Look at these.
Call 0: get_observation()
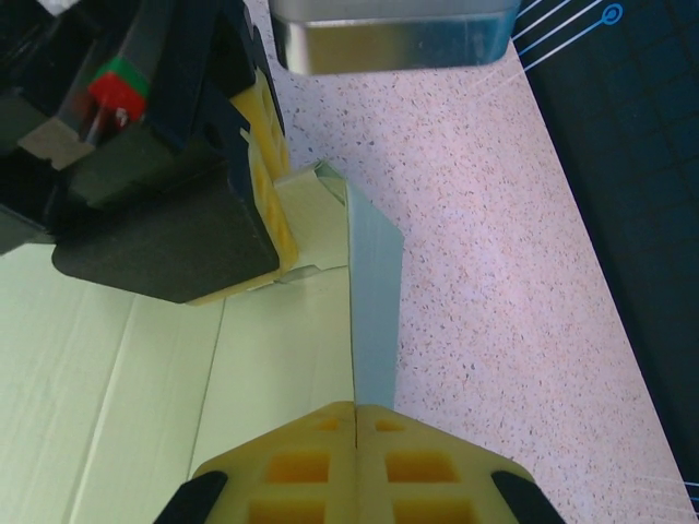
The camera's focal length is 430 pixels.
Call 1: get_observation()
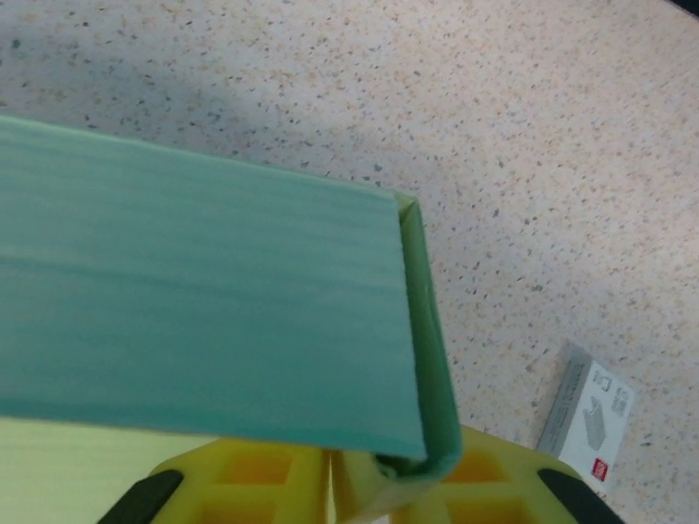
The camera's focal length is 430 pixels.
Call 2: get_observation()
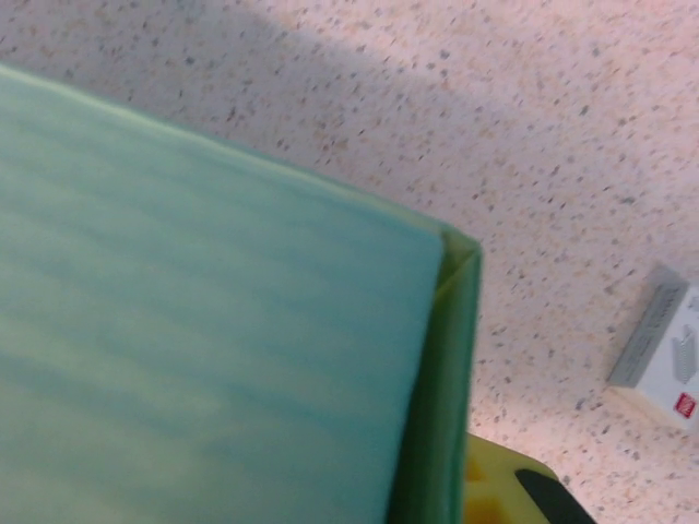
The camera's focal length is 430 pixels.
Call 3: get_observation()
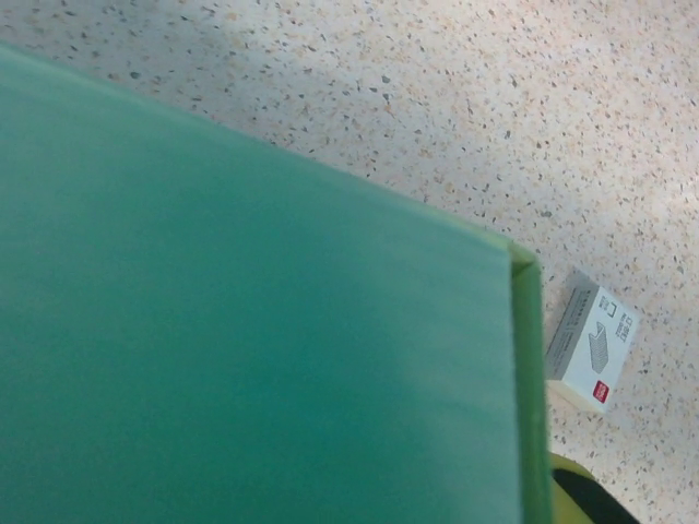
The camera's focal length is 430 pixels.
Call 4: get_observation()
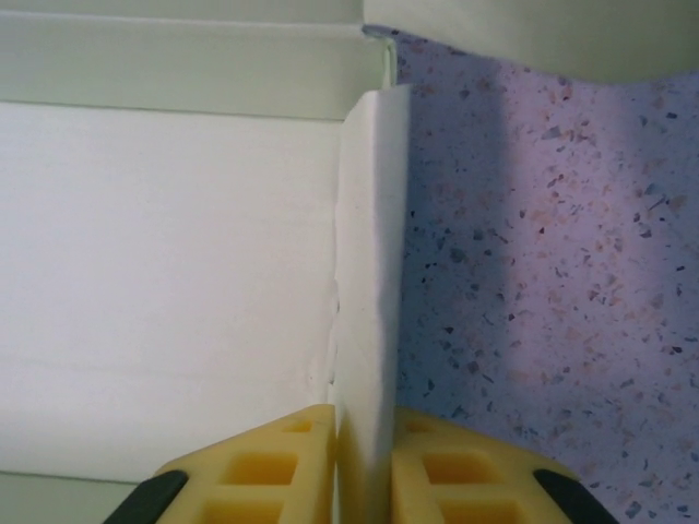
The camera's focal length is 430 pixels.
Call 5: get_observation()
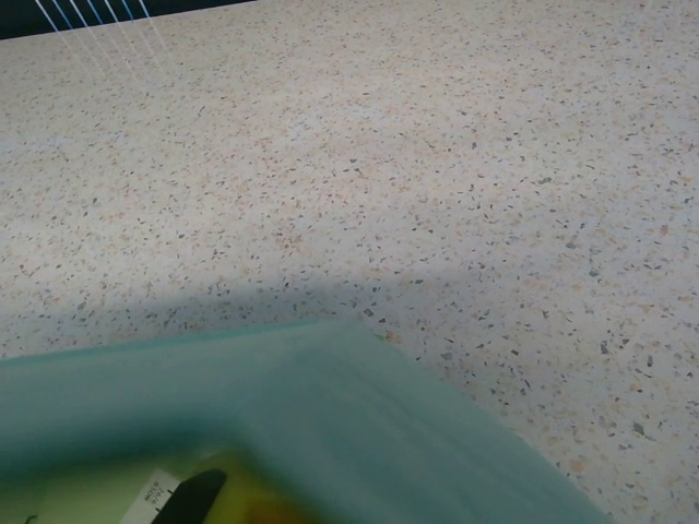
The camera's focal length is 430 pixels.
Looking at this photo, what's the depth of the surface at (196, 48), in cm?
38.1 cm.
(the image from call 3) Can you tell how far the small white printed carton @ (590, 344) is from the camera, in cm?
20.2 cm.
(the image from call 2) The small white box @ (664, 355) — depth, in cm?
17.4 cm.
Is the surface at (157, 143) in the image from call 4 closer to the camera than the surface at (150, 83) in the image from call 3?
Yes.
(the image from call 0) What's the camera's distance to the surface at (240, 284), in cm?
12.4 cm.
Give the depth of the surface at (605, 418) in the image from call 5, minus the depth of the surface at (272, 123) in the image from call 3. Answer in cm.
-2.8 cm.
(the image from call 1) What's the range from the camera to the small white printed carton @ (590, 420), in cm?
20.4 cm.
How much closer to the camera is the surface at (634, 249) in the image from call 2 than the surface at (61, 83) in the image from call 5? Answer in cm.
18.6 cm.
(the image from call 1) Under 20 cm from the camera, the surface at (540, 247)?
No.
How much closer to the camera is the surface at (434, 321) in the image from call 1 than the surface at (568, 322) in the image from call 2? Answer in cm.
12.2 cm.
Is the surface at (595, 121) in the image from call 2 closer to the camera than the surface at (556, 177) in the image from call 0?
Yes.
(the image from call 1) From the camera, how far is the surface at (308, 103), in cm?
22.0 cm.
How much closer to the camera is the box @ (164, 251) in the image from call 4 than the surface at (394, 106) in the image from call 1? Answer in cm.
12.9 cm.
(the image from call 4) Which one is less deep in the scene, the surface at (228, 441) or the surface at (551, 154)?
The surface at (228, 441).
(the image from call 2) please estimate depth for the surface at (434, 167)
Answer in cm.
18.5 cm.
